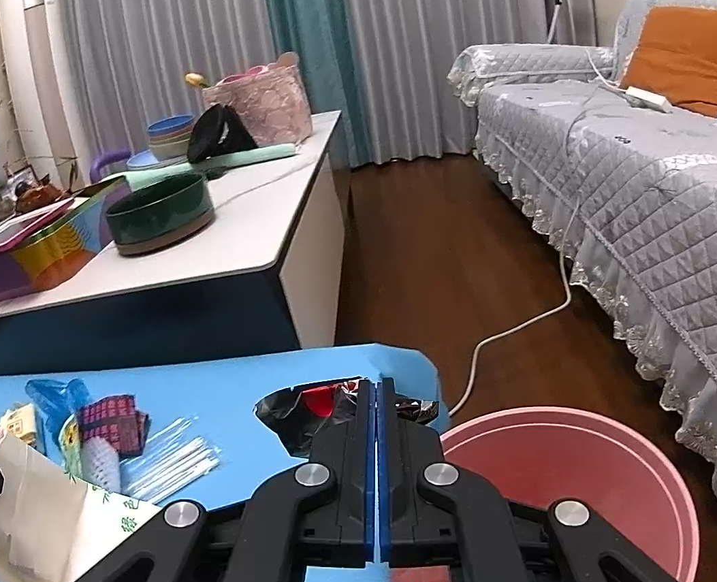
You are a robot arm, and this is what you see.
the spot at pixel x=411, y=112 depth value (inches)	79.4
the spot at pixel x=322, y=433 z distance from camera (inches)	3.8
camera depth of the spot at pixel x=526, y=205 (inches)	43.3
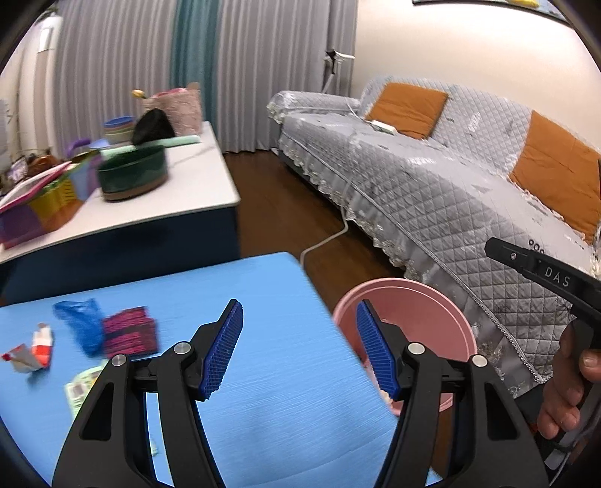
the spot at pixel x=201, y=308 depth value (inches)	10.6
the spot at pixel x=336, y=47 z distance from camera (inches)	65.4
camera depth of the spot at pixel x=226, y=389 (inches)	7.6
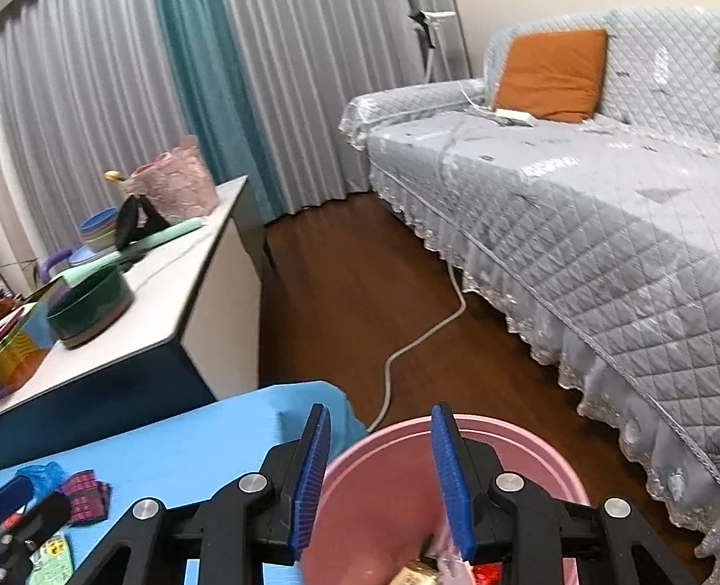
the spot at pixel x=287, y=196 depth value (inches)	83.2
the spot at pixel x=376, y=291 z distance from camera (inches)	45.4
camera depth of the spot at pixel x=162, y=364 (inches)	13.8
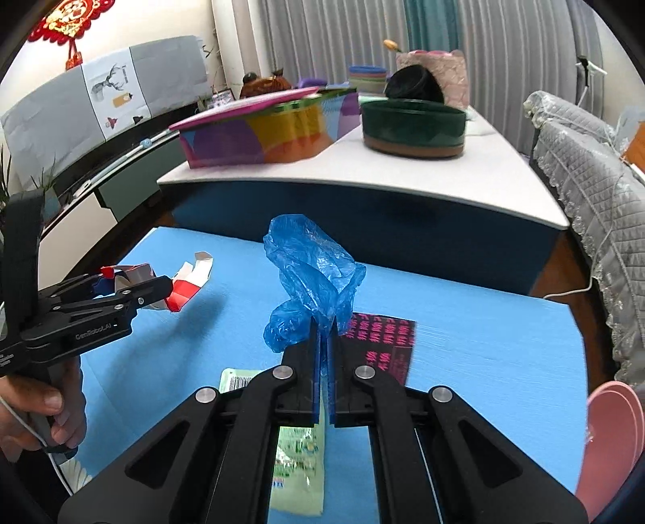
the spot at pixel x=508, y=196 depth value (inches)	7.3
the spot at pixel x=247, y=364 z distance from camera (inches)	8.2
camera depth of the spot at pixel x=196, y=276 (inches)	9.0
